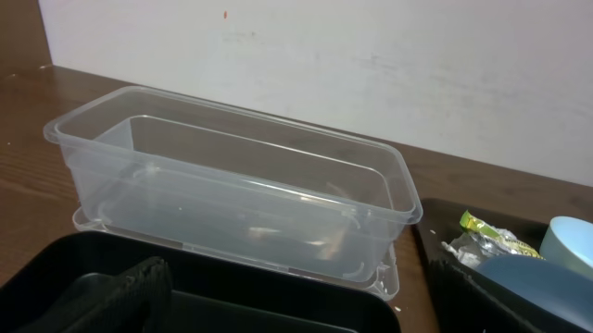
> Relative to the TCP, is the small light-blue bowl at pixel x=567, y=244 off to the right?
Yep
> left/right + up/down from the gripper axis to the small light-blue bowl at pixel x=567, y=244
30.2cm to the right, then 15.3cm down
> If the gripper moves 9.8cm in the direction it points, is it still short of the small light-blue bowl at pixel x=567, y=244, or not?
Yep
